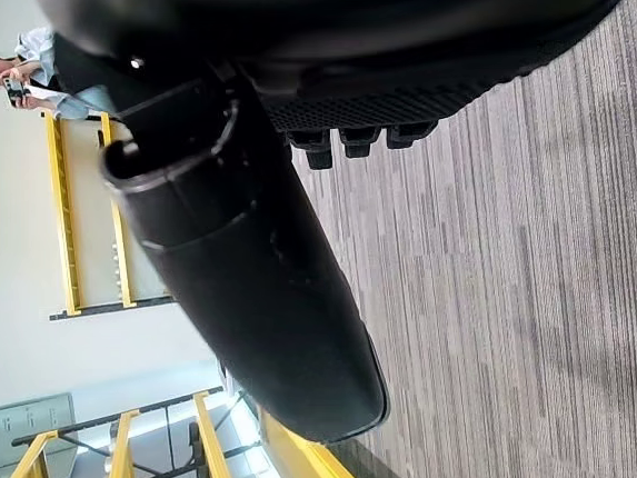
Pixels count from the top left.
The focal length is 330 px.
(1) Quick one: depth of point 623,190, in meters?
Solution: 0.559 meters
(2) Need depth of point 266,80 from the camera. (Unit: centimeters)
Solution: 6.5 centimeters
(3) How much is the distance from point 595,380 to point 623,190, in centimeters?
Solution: 34.5 centimeters
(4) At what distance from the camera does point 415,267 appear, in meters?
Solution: 1.019 meters
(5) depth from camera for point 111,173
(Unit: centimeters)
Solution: 6.3 centimeters
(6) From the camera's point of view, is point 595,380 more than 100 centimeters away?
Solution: no
